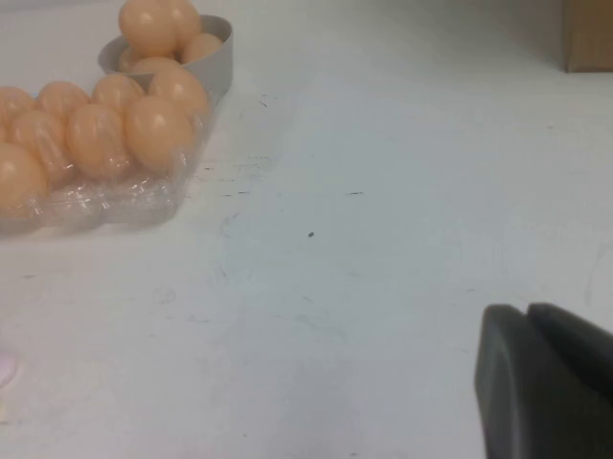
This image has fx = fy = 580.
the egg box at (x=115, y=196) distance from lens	39 centimeters
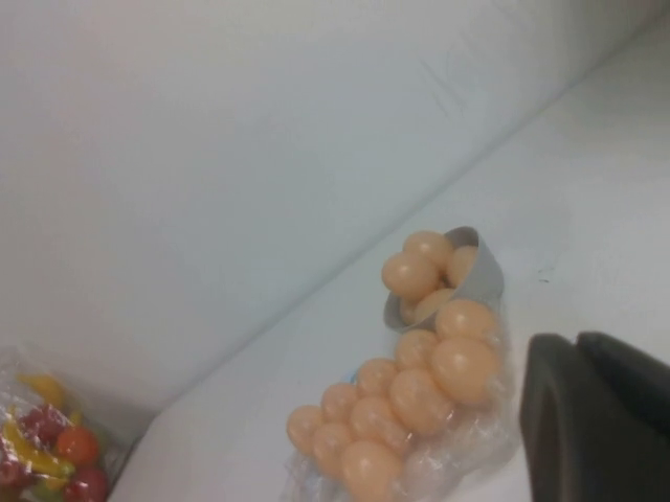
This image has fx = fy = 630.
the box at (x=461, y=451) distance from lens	43 centimeters
